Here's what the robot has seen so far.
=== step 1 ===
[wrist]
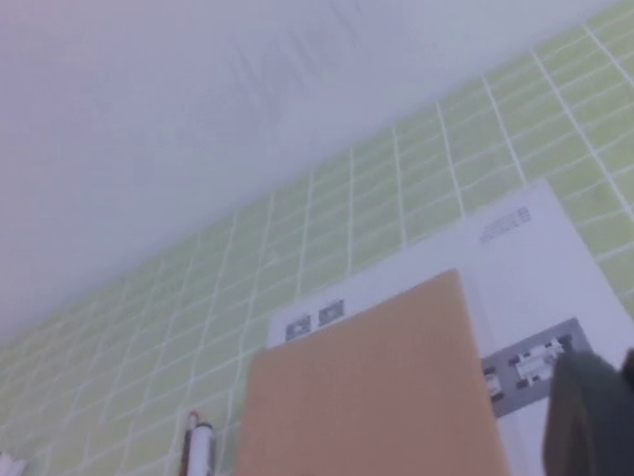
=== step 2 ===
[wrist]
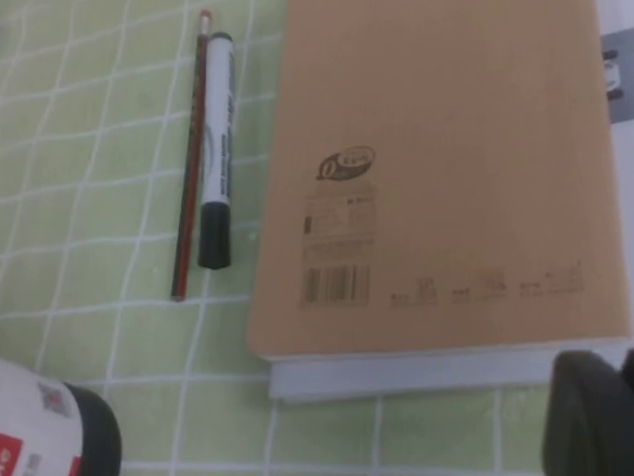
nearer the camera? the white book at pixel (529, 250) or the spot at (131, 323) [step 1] The white book at pixel (529, 250)
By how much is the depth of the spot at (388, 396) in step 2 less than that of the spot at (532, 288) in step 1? 10.3 cm
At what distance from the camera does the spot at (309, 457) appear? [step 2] Roughly 31.7 cm
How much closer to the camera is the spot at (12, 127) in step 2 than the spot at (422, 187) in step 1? 12.1 cm
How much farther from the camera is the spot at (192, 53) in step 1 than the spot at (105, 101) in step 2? 27.3 cm
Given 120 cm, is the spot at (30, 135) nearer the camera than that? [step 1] Yes
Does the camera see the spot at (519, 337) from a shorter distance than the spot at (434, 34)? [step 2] Yes
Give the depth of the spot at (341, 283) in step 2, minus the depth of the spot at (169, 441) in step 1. -23.7 cm
